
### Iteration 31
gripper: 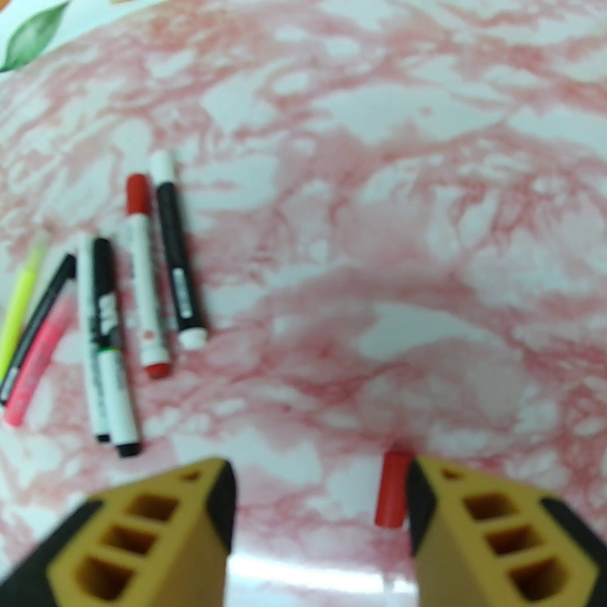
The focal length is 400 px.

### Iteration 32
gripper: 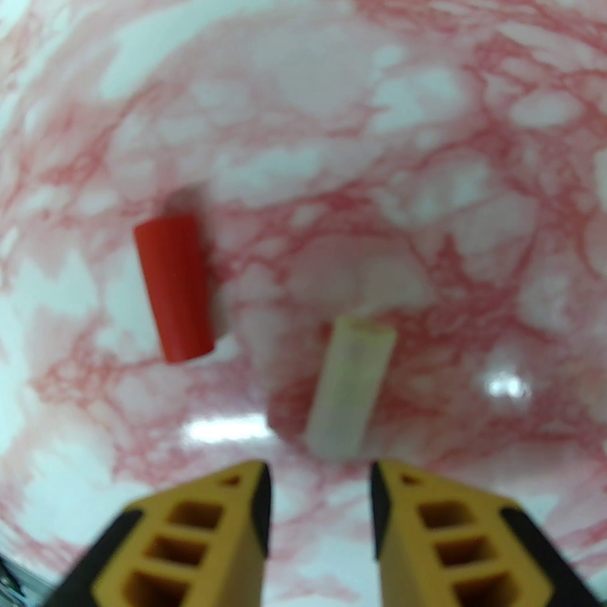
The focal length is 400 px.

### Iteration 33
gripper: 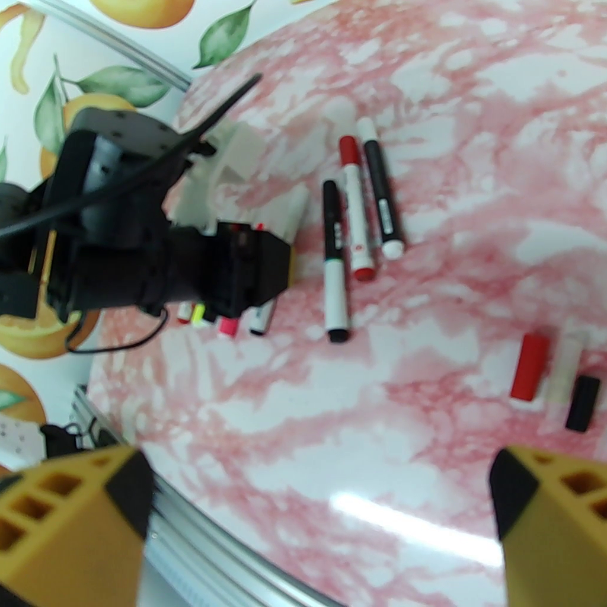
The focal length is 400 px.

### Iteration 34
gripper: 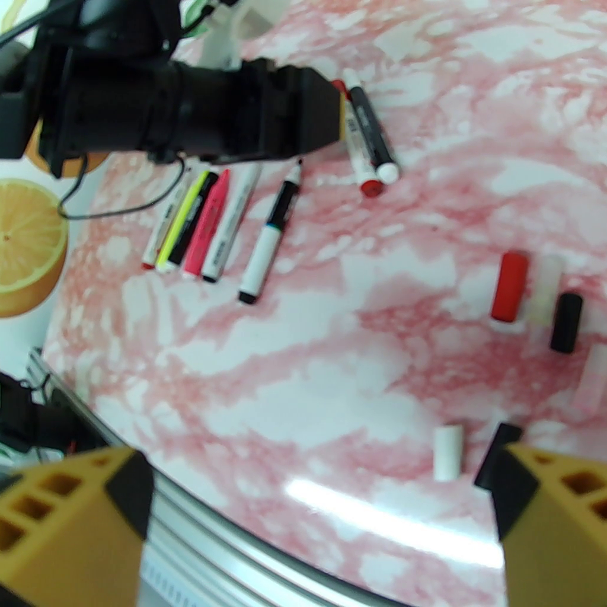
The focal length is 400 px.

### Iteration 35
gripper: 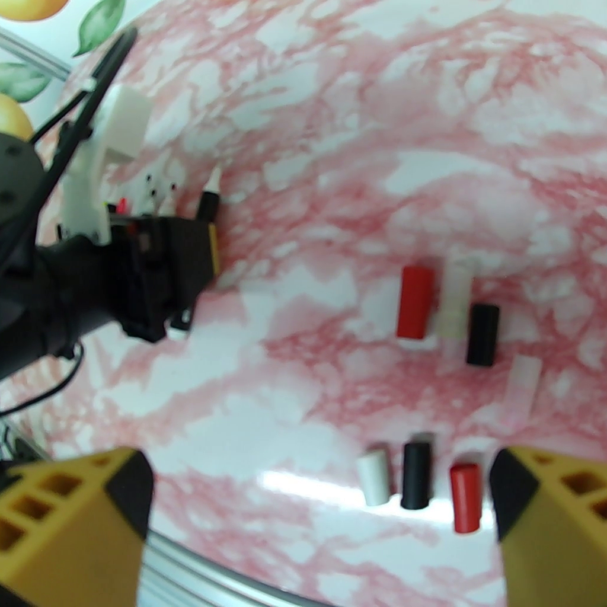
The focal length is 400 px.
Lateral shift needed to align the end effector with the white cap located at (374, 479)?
Right by 2.6 cm.
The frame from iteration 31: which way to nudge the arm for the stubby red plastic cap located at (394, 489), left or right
Right.
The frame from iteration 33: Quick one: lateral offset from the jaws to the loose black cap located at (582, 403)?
Right by 13.6 cm.
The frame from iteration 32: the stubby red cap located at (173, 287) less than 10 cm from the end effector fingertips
Yes.
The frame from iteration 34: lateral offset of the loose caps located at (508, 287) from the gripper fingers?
Right by 10.1 cm.
